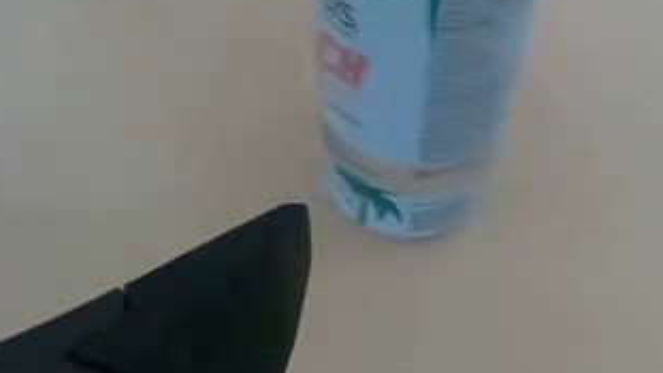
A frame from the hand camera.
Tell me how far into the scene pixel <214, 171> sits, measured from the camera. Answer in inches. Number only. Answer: 9.8
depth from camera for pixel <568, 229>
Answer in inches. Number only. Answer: 9.1
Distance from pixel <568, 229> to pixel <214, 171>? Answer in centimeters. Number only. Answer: 12.3
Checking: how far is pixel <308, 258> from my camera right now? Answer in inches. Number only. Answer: 4.4
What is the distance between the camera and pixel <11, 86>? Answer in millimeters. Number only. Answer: 274
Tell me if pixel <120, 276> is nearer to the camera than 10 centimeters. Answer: No.
